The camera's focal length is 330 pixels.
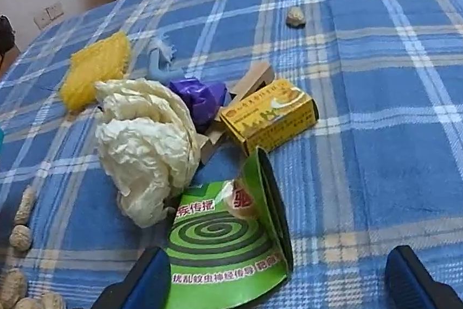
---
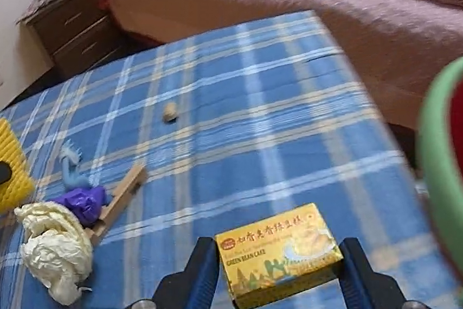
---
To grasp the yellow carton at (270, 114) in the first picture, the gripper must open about three centimetres.
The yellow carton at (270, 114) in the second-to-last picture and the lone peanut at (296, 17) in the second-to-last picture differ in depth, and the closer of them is the yellow carton.
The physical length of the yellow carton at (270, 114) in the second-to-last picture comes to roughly four centimetres.
